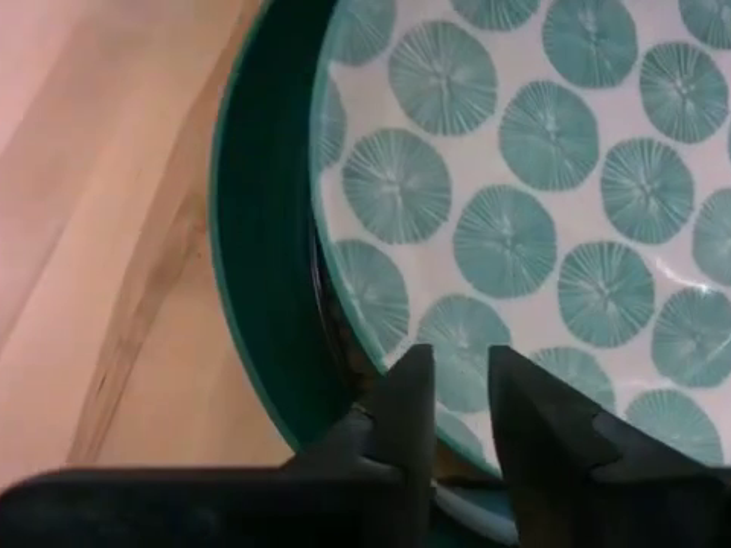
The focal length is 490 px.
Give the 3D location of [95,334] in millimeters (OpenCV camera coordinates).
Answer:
(-107, 24, 208)

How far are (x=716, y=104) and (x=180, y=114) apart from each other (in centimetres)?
22.3

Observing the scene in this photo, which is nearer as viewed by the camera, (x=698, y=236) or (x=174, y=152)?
(x=698, y=236)

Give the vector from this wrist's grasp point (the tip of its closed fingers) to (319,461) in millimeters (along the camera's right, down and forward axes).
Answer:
(-27, 2, -49)

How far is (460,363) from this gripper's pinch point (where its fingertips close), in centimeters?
4.8

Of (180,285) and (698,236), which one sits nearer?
(698,236)

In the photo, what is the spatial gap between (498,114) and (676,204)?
0.244 feet

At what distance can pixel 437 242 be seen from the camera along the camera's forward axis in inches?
6.53

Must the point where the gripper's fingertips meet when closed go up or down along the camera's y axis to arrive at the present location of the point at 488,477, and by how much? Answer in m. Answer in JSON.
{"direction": "down", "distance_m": 0.041}

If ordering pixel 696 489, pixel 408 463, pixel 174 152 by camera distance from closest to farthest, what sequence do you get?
pixel 696 489 → pixel 408 463 → pixel 174 152

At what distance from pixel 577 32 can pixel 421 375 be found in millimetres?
154

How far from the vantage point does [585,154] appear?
6.91 inches

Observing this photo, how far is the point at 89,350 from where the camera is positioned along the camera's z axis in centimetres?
20.6

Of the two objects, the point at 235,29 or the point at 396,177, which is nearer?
the point at 396,177

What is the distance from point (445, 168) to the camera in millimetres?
170

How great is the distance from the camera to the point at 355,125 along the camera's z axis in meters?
0.16

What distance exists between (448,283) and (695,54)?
12.8 cm

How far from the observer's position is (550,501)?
6.7 centimetres

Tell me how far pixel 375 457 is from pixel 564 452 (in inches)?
0.98

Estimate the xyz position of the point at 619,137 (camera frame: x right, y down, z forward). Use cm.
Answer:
(9.5, -5.1, 17.6)

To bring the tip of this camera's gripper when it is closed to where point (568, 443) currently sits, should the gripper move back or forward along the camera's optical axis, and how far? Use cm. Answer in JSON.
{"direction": "back", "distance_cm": 4.6}

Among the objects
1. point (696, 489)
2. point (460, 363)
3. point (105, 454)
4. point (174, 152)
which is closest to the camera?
point (696, 489)

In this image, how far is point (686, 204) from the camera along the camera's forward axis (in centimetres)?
17.1

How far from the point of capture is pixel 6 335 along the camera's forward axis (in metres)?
0.21

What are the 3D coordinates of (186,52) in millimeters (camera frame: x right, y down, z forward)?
(-83, -104, 241)

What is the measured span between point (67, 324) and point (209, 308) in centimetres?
5.7

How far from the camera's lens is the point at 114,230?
8.64 inches
